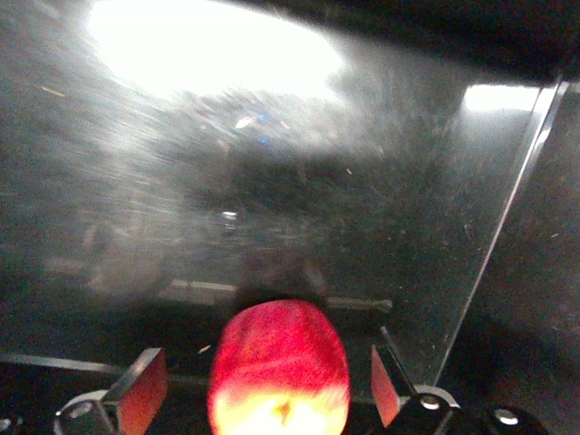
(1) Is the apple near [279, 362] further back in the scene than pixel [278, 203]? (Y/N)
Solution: N
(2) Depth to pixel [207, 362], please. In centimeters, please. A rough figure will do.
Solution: About 22 centimeters.
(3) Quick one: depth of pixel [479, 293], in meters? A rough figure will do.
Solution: Pixel [479, 293] sits about 0.21 meters away.
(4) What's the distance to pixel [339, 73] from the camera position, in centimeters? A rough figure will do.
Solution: Somewhere near 17 centimeters.
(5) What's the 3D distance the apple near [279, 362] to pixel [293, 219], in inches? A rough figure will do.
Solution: roughly 3 inches
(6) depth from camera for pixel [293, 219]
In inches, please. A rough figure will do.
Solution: The depth is 7 inches.
